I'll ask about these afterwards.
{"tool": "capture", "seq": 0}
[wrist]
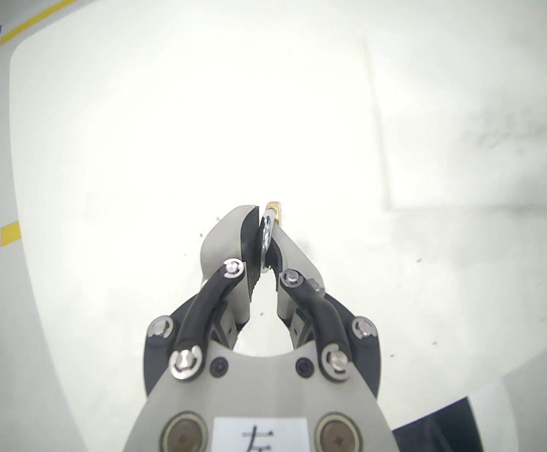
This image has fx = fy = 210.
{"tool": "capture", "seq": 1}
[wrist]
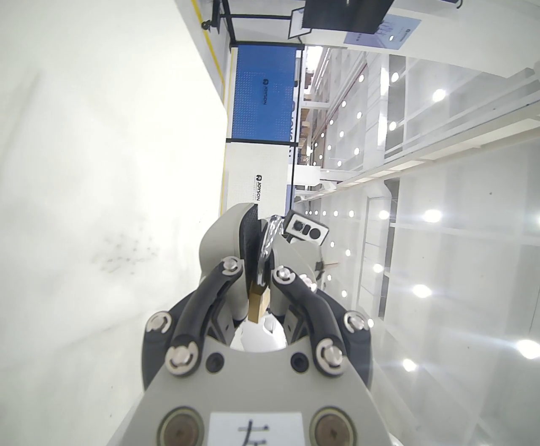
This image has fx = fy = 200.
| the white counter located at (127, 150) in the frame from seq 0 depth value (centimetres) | 21 |
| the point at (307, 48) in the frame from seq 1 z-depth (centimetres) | 295 |
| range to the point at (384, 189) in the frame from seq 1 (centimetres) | 490 |
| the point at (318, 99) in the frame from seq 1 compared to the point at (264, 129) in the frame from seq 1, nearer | point at (264, 129) in the frame from seq 1 |
